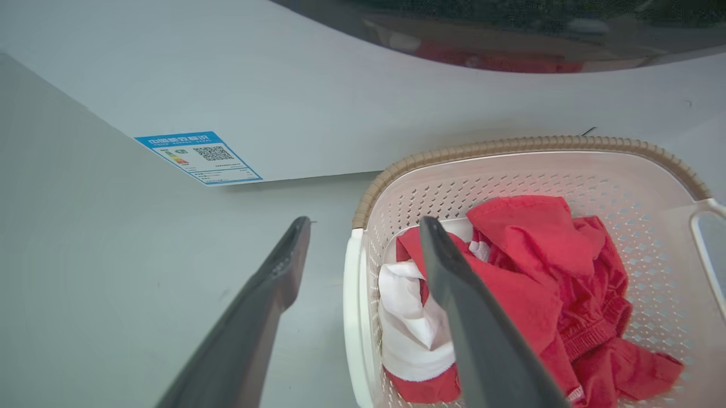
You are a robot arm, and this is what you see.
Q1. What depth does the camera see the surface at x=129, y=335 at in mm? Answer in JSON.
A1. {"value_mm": 308}

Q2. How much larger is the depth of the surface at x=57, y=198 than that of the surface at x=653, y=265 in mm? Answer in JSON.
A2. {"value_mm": 116}

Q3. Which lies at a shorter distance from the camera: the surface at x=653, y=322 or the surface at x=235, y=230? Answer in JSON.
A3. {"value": "surface at x=653, y=322"}

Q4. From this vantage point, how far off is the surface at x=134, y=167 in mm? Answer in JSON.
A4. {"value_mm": 364}

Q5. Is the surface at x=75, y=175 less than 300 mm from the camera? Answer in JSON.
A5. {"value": false}

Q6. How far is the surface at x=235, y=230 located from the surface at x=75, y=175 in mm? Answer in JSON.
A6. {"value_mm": 245}

